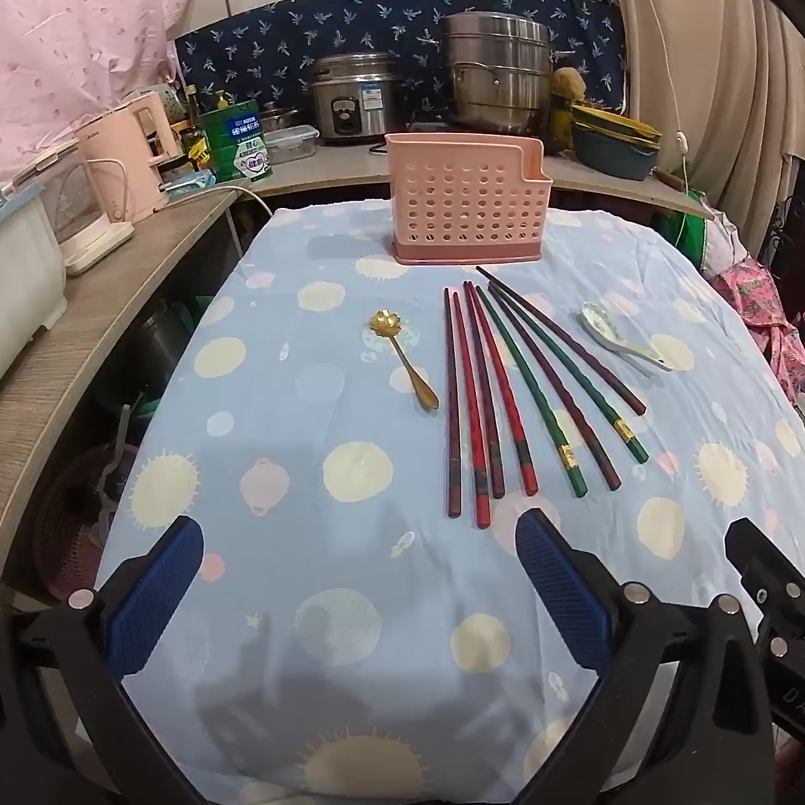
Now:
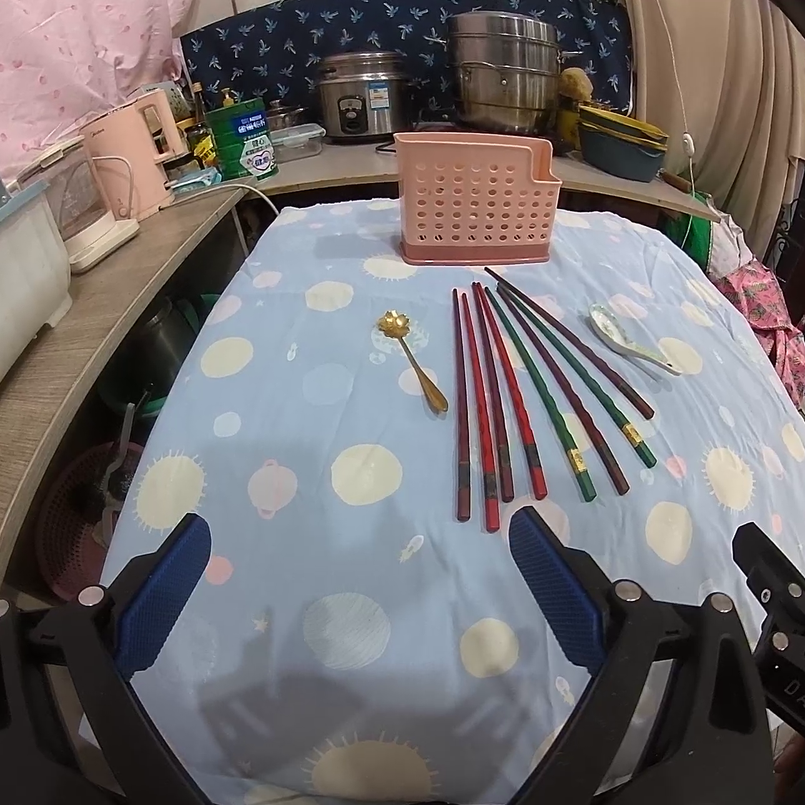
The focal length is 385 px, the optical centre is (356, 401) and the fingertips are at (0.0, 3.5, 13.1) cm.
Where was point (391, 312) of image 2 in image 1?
[382, 311]
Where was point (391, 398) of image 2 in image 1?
[382, 396]
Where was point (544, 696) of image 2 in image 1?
[537, 692]
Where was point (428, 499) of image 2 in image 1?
[419, 496]
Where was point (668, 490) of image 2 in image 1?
[660, 486]
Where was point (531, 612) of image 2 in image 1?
[523, 609]
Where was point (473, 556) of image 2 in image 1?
[463, 553]
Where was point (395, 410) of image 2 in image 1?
[387, 408]
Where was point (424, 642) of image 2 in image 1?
[417, 639]
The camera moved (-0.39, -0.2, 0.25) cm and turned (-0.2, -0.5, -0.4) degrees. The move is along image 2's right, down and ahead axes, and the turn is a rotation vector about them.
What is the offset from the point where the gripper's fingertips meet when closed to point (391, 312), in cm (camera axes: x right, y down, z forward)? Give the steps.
Match in image 1: (382, 311)
Lens distortion: small
With the camera's turn undone = (382, 311) rotated by (0.2, 0.5, 0.4) degrees = (386, 310)
Parallax in x = 386 − 391 = -5 px, too small to triangulate
Depth by eye ≈ 34.4 cm
Right of the camera ≈ 3.2 cm
Down from the camera ≈ -8.2 cm
Offset = (right, down, depth) − fingertips = (3.2, -8.2, 34.4) − (0.0, 3.5, 13.1) = (3.2, -11.7, 21.3) cm
Between the fingers? no
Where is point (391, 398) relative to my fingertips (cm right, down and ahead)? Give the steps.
Match in image 1: (382, 396)
Lens distortion: small
With the camera's turn undone = (382, 396) rotated by (0.2, 0.5, 0.4) degrees = (385, 395)
Parallax in x = 385 − 391 = -6 px, too small to triangulate
Depth by eye ≈ 29.3 cm
Right of the camera = (x − centre x) × depth / focal length = (391 − 356) × 29.3 / 385 = 2.7 cm
Down from the camera = (y − centre y) × depth / focal length = (398 − 401) × 29.3 / 385 = -0.2 cm
Offset = (right, down, depth) − fingertips = (2.7, -0.2, 29.3) − (0.0, 3.5, 13.1) = (2.7, -3.7, 16.2) cm
Between the fingers? no
